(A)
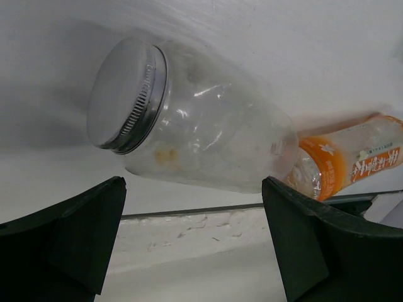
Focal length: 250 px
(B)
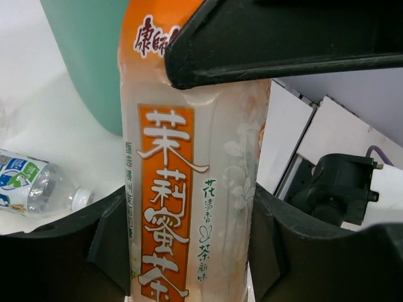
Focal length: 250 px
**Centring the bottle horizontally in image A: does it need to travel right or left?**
left

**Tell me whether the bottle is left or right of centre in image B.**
left

